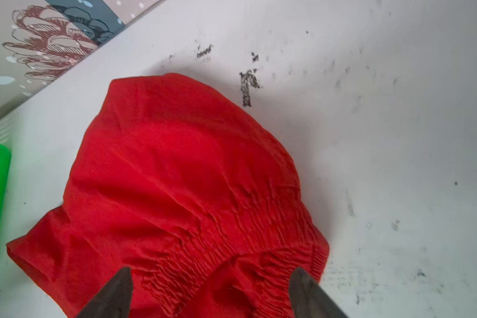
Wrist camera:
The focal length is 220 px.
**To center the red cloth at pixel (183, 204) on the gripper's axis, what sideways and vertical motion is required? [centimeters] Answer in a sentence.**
Move the gripper 2.4 centimetres to the left and 4.5 centimetres down.

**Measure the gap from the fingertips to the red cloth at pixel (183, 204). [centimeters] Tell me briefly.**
Estimated at 11.4 centimetres.

